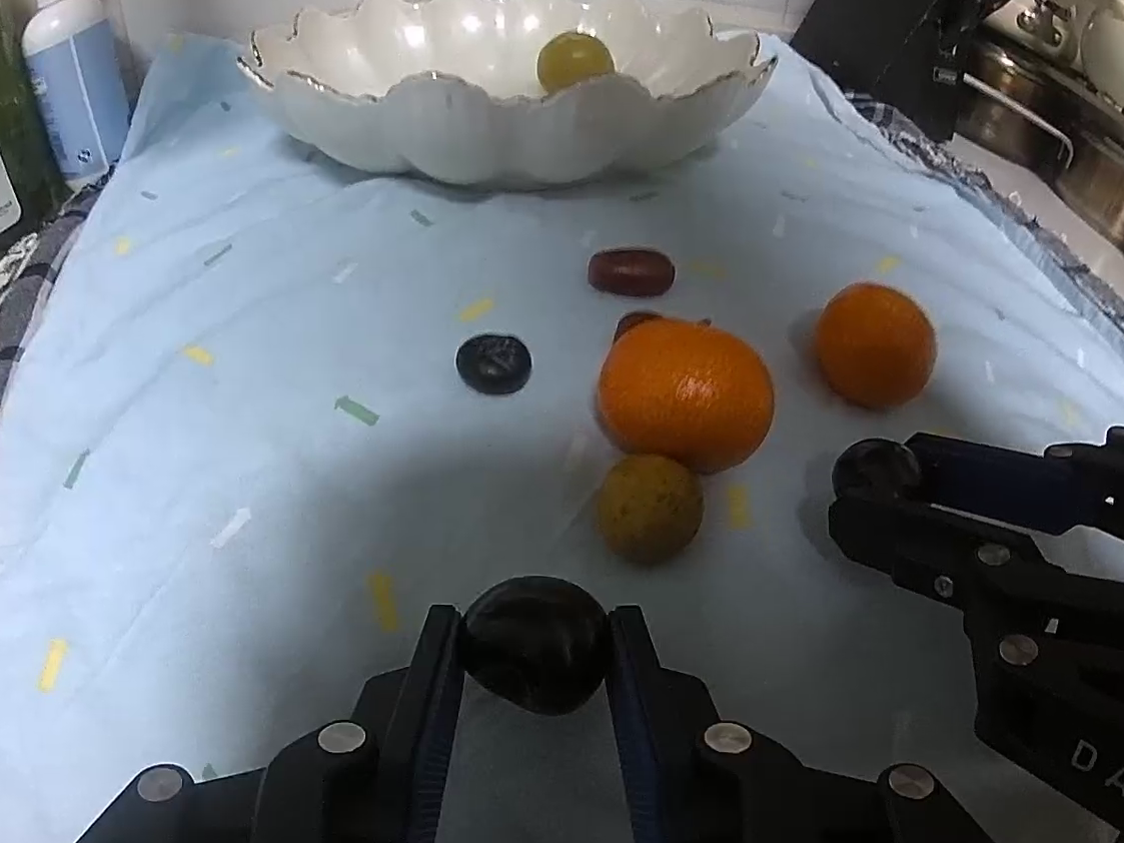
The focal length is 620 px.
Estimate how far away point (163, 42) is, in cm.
29.4
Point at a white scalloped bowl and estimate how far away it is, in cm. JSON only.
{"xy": [353, 99], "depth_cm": 19.8}
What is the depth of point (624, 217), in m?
0.254
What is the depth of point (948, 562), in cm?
10.5
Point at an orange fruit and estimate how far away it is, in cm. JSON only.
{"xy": [688, 393], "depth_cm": 14.5}
